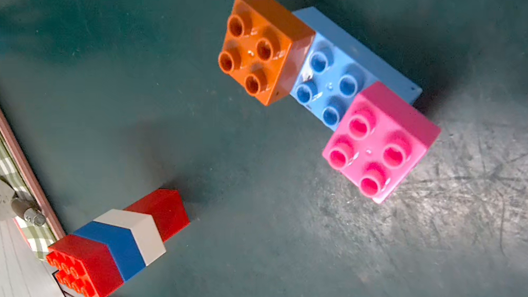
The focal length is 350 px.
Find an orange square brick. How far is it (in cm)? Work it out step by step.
Location: (269, 40)
Edge pixels: (226, 33), (301, 64)
Apparent size = √((301 − 226)² + (64 − 33)²) = 81 px
Real size ≈ 3.5 cm
Depth = focal length × real size ÷ apparent size = 350 × 3.5 ÷ 81 = 15.1 cm
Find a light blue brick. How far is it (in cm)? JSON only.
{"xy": [342, 66], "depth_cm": 15.4}
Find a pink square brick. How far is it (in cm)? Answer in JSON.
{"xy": [384, 136], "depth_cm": 13.4}
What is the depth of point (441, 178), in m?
0.17
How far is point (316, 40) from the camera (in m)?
0.16
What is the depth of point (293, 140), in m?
0.21
